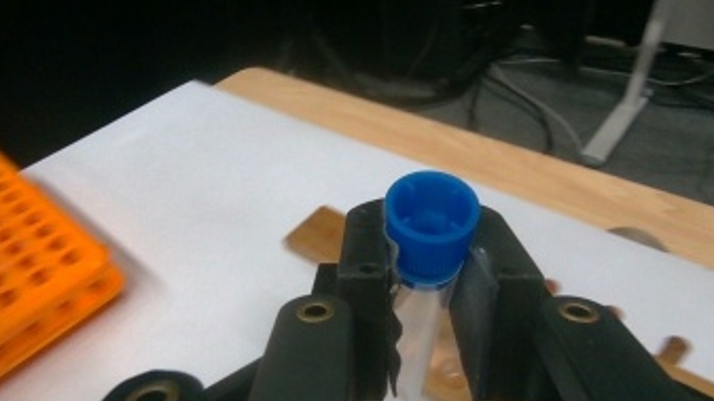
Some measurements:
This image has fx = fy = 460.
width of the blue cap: 1.4 cm
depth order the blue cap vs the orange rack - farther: the orange rack
